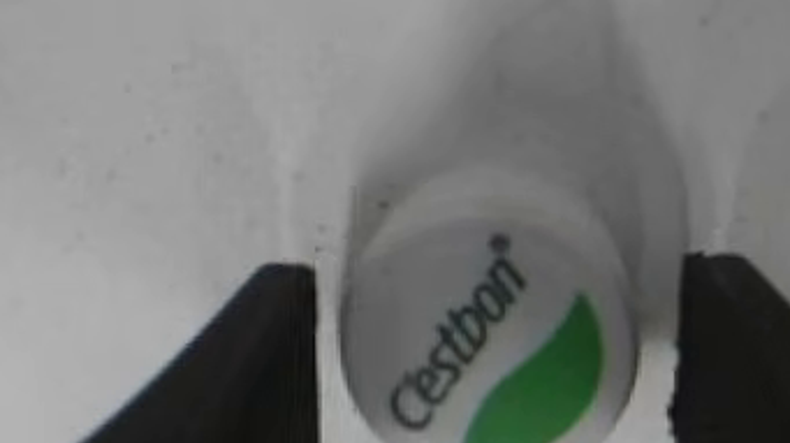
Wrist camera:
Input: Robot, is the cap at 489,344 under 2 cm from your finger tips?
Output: Yep
